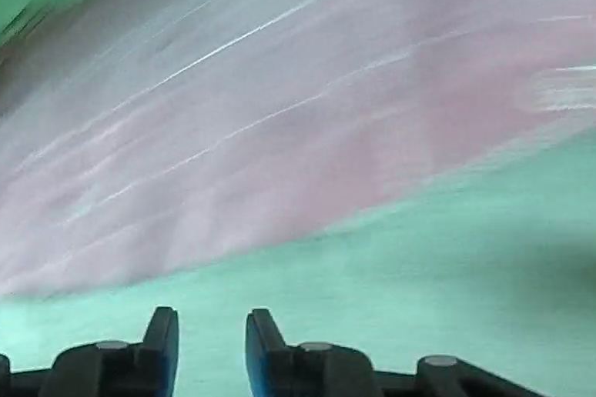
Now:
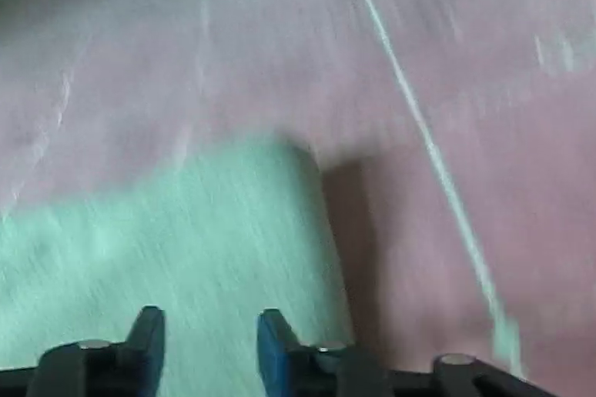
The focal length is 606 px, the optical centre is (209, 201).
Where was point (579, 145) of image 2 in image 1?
[560, 235]
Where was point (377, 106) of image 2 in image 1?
[381, 181]
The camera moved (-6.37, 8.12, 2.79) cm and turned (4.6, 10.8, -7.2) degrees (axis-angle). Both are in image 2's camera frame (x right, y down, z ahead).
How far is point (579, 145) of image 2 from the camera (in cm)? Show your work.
Match in image 1: (560, 235)
Lens distortion: too large to triangulate
Depth: about 24.6 cm
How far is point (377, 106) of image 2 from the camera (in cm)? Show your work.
Match in image 1: (381, 181)
Lens distortion: too large to triangulate
Depth: about 34.1 cm
